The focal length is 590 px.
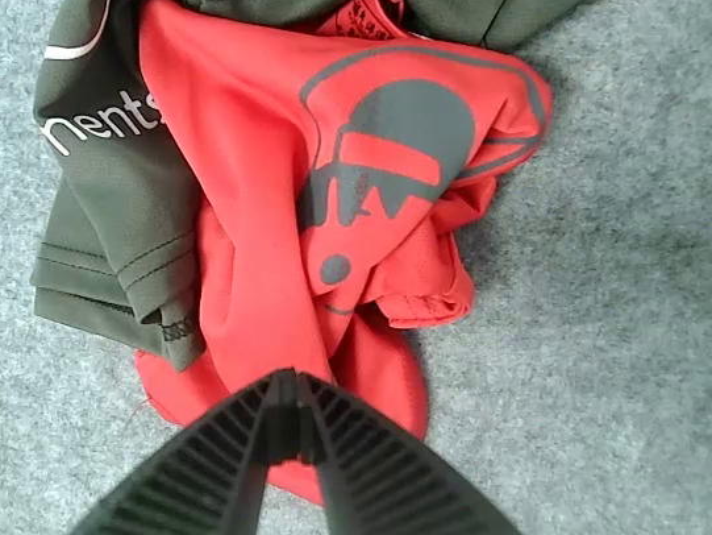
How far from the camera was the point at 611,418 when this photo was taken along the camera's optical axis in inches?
8.84

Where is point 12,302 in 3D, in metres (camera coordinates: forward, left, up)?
(0.272, 0.161, -0.016)

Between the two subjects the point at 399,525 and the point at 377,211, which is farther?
the point at 377,211

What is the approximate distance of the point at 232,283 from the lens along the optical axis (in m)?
0.197

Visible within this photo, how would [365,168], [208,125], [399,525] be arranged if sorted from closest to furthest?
[399,525] < [365,168] < [208,125]

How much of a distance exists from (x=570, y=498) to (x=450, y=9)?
0.605ft

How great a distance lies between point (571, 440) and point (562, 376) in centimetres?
2.4

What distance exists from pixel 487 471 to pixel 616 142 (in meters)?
0.133

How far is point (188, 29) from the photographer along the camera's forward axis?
0.207 metres

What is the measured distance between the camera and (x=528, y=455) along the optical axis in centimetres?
23.0

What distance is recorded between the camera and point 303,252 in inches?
7.16

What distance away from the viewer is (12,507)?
0.891 feet

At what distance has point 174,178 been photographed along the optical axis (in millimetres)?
215

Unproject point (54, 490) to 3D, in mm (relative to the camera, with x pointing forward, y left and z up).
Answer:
(268, 139, -103)

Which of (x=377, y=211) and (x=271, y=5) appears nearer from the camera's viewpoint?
(x=377, y=211)

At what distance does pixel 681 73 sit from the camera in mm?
220

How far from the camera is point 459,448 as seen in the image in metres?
0.235

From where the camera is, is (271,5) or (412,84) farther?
(271,5)

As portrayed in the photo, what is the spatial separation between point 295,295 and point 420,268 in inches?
1.59

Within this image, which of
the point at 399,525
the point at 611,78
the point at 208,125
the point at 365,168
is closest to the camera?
the point at 399,525

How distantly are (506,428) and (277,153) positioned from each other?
136 mm

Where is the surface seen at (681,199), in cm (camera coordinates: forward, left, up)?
(22.1, -11.7, 2.4)

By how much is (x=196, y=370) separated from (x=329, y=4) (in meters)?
0.145
